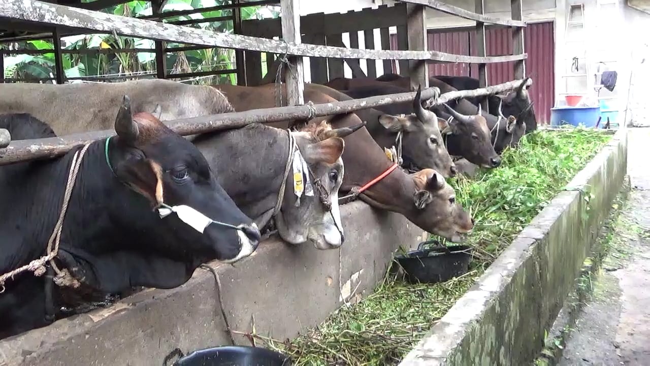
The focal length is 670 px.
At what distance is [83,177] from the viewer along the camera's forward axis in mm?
2584

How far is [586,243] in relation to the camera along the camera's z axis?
21.5 feet

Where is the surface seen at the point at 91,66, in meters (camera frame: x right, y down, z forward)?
(-6.19, -3.09, 17.75)

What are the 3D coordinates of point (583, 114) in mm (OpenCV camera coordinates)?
(4941, -1304, 12781)

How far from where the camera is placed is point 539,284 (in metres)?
4.37

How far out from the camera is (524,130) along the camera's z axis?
9609 millimetres

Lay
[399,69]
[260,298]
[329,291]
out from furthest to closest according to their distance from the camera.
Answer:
[399,69] > [329,291] > [260,298]

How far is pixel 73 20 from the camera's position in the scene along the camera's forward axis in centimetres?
271

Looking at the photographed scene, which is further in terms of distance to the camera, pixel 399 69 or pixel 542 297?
pixel 399 69

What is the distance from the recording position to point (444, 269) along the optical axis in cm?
496

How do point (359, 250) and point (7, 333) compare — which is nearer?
point (7, 333)

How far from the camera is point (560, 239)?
512 centimetres

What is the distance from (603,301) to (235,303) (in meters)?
3.57

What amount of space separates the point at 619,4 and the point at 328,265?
14.2m

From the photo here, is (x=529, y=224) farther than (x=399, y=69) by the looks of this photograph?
No

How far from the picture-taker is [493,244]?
18.1 feet

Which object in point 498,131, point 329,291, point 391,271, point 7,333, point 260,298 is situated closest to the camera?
point 7,333

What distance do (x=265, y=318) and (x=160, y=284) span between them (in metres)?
1.12

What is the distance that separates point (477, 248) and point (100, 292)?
11.4ft

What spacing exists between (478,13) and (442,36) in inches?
288

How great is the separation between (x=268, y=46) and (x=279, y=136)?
58cm

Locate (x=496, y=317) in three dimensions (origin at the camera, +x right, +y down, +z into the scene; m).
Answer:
(0.85, 0.67, 3.33)

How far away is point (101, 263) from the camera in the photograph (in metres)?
2.63
